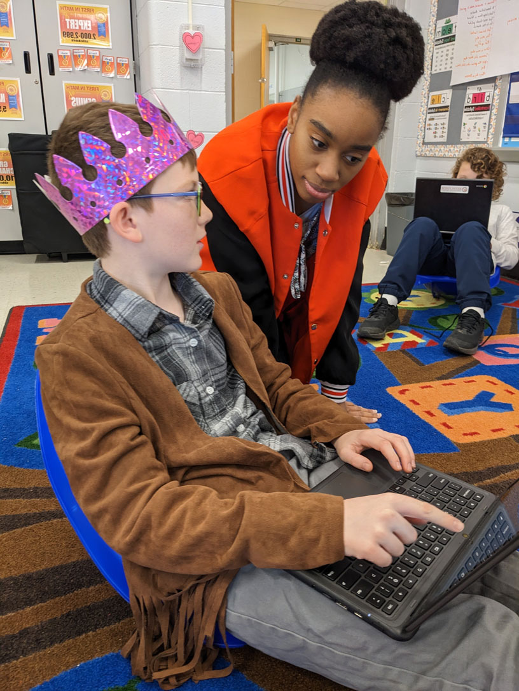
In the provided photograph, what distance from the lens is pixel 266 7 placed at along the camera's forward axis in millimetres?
5652

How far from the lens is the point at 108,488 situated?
2.01 ft

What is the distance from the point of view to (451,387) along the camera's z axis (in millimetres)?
1697

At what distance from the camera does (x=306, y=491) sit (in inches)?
29.2

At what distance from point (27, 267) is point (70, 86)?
3.76 ft

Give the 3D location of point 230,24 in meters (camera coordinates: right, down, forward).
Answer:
(-0.16, -1.77, 2.87)

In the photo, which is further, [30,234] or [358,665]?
[30,234]

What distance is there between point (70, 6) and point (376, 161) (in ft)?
9.19

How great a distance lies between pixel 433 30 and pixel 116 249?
3.63 meters

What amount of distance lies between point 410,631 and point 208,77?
2872mm

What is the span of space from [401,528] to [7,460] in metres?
1.01

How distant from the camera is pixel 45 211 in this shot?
123 inches

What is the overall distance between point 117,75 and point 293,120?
8.85 ft

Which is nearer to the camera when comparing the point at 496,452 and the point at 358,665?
the point at 358,665

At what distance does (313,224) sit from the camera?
3.97 ft

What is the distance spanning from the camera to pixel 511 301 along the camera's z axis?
2.68m

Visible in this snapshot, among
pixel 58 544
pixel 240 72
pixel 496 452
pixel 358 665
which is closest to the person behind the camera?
pixel 358 665

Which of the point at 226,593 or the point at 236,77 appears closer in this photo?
the point at 226,593

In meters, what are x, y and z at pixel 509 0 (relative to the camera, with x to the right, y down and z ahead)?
(1.37, -1.89, 2.86)

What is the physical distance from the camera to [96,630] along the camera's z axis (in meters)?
0.81

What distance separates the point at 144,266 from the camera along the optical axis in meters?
0.74

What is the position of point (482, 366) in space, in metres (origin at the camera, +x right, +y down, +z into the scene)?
(0.81, 0.07, 1.88)

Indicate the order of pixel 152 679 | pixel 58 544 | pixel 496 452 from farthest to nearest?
pixel 496 452 → pixel 58 544 → pixel 152 679
